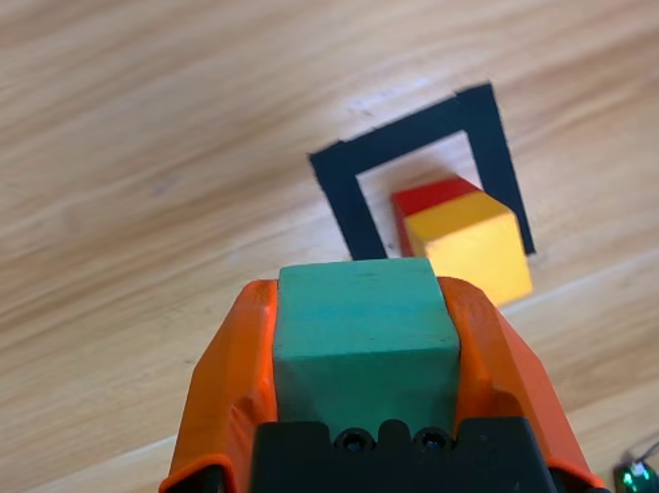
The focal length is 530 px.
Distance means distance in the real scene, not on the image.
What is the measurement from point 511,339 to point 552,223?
21.5 cm

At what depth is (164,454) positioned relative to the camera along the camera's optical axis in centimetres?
33.2

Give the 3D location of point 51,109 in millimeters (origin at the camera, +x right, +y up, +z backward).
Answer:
(-139, 69, -265)

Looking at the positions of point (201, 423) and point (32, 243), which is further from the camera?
point (32, 243)

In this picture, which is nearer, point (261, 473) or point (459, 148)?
point (261, 473)

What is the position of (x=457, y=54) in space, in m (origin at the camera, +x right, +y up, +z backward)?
(0.065, 0.097, -0.272)

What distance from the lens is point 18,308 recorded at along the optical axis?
0.968 ft

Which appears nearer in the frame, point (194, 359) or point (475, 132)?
point (475, 132)

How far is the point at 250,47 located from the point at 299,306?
0.181 metres

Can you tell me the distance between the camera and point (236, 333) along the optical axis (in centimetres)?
11.4

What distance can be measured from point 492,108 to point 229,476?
246mm

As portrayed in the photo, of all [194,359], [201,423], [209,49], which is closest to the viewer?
[201,423]

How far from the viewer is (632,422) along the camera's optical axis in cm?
35.1

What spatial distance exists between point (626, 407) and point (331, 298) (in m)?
0.310

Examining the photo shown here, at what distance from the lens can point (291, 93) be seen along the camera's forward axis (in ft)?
0.890

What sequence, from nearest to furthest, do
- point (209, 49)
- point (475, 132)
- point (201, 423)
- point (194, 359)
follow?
point (201, 423) < point (209, 49) < point (475, 132) < point (194, 359)

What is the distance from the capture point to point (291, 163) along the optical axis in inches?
11.11

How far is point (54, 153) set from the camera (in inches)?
10.69

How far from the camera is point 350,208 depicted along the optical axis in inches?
11.49

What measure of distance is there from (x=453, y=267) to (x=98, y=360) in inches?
8.51

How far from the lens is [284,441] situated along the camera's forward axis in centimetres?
7.7

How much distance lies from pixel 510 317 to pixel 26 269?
0.280 meters

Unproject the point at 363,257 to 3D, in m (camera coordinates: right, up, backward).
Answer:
(0.019, -0.006, -0.301)
